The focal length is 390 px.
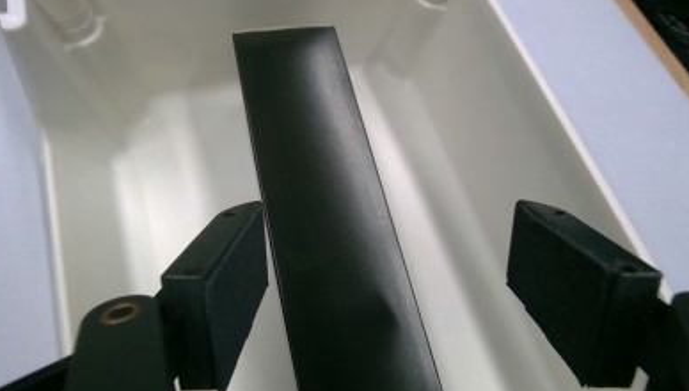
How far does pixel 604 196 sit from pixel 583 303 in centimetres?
10.0

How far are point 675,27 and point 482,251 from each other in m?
2.056

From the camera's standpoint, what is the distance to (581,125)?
280mm

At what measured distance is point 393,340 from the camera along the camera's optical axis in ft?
0.449

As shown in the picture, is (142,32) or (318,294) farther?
(142,32)

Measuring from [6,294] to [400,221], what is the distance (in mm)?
189

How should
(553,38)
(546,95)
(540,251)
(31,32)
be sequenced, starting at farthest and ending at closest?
(553,38) → (546,95) → (31,32) → (540,251)

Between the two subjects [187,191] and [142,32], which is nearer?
[142,32]

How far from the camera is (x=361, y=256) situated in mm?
147

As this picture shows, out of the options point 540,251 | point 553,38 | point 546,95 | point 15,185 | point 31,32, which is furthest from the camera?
point 553,38

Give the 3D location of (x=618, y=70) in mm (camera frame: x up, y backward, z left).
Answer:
(104, -313, -228)

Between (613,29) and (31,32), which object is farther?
(613,29)

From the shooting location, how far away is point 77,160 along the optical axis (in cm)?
18.0

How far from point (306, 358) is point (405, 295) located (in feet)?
0.138

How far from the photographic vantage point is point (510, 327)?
0.206 m

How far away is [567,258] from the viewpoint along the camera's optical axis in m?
0.076

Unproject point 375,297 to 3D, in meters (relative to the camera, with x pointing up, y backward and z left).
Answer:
(-0.038, -0.141, -0.012)

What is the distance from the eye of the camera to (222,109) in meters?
0.224

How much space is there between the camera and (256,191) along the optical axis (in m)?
0.210

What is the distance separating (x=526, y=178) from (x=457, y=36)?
0.085m

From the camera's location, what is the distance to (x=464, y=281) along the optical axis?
21.4 centimetres

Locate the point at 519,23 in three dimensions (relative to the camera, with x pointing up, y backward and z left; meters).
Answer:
(0.139, -0.308, -0.142)

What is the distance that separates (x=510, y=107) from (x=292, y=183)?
4.43 inches
